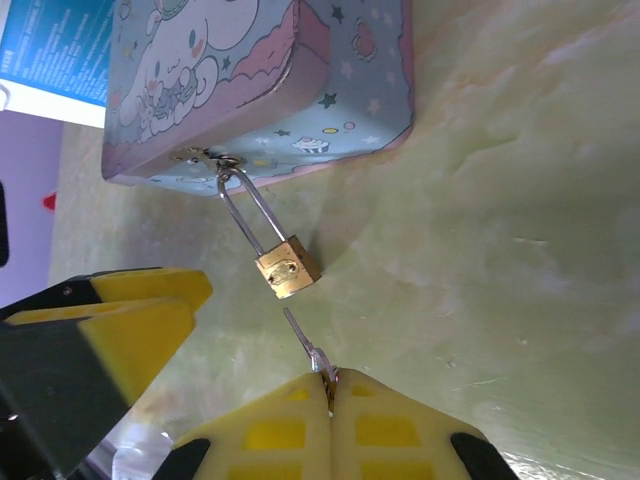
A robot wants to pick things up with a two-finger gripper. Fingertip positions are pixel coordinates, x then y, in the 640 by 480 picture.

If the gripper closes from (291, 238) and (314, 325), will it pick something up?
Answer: No

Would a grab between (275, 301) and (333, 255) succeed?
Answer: Yes

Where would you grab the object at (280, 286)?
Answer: [[244, 251], [356, 265]]

